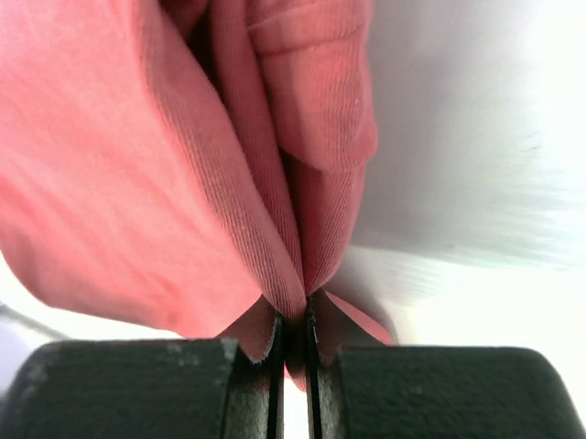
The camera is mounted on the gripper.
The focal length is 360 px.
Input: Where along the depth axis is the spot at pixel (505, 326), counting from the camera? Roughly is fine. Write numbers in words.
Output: six inches
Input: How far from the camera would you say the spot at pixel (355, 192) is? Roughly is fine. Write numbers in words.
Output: four inches
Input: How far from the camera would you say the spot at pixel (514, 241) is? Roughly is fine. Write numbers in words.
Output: five inches
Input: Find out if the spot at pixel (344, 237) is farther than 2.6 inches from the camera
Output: yes
